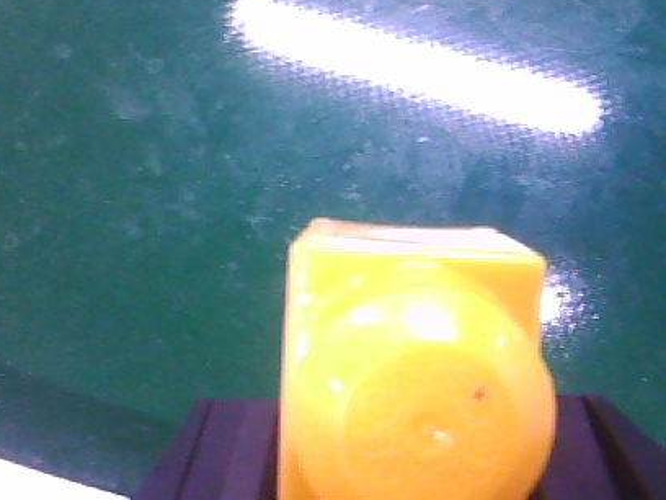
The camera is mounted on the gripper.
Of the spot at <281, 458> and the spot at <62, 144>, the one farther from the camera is the spot at <62, 144>.
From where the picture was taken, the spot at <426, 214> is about 0.34 m away.
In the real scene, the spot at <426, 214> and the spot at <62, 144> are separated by 0.16 m, point to point.
